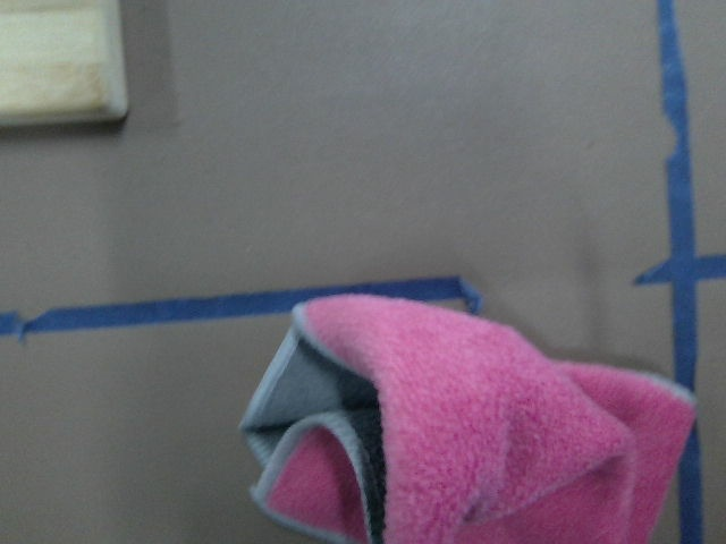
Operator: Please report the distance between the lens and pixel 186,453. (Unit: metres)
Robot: 0.22 m
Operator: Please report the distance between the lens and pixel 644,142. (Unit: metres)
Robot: 0.20 m
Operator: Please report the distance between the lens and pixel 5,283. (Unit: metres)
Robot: 0.21 m
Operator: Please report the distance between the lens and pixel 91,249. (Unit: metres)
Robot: 0.21 m
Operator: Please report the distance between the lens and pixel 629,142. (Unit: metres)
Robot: 0.20 m
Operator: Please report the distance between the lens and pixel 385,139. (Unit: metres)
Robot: 0.21 m
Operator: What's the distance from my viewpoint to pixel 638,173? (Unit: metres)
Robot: 0.20 m
